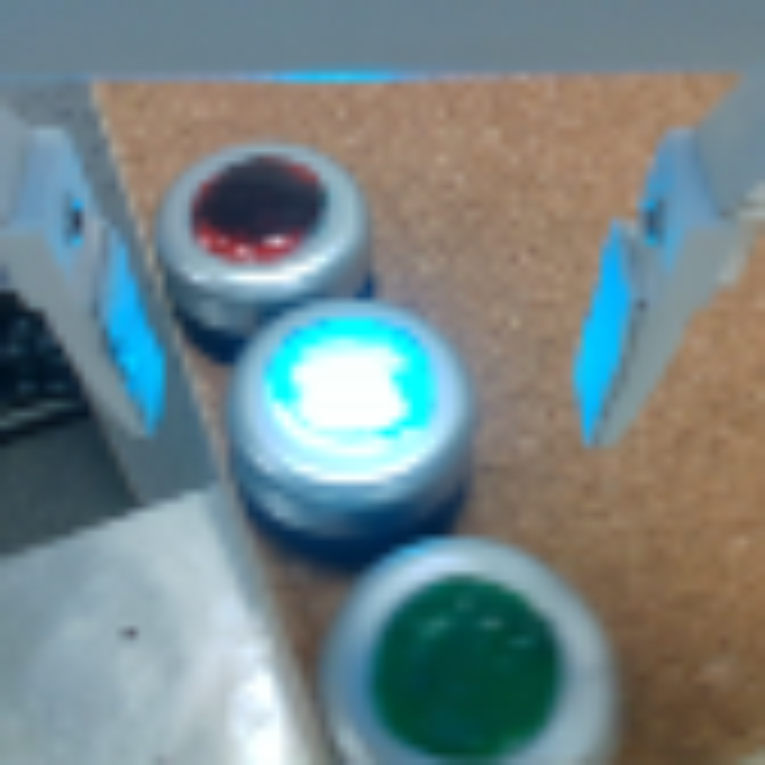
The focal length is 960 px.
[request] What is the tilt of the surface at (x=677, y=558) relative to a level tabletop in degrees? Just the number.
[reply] 0
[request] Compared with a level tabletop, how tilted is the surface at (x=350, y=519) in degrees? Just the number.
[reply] 78
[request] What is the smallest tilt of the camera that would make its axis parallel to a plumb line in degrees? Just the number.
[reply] 36
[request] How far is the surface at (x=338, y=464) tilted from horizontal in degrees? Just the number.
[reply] 24
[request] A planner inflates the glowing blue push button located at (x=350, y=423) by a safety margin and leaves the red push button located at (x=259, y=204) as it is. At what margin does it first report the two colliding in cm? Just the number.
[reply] 2.3
